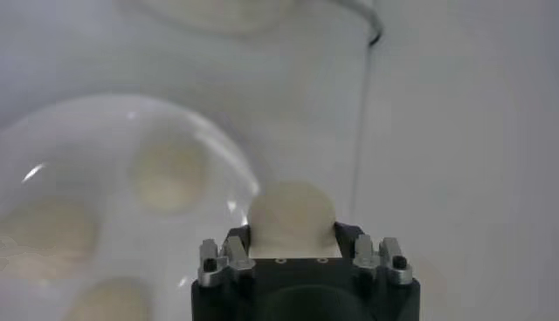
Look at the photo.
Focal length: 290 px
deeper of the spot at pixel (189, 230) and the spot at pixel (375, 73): spot at pixel (375, 73)
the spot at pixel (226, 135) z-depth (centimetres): 40
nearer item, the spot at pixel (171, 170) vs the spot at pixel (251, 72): spot at pixel (171, 170)
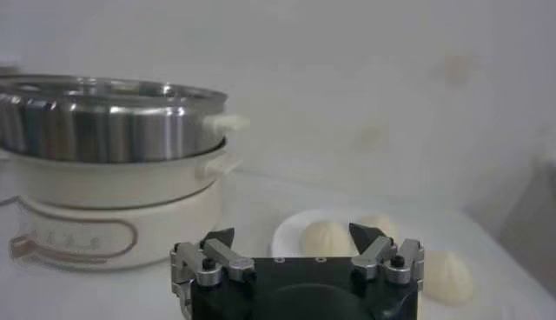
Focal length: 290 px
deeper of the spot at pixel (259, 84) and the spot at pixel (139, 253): spot at pixel (259, 84)
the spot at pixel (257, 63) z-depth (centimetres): 68
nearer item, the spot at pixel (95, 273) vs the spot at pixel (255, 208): spot at pixel (95, 273)
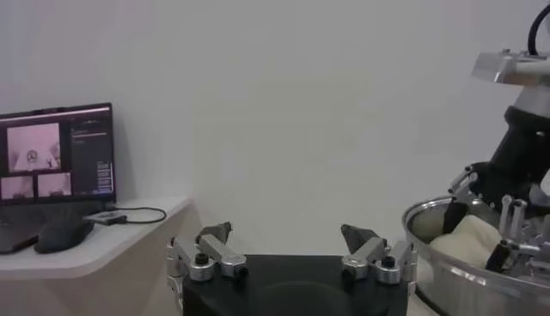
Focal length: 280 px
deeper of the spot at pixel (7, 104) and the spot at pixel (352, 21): spot at pixel (7, 104)
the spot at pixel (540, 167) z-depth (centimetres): 30
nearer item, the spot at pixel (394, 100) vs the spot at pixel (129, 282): spot at pixel (394, 100)
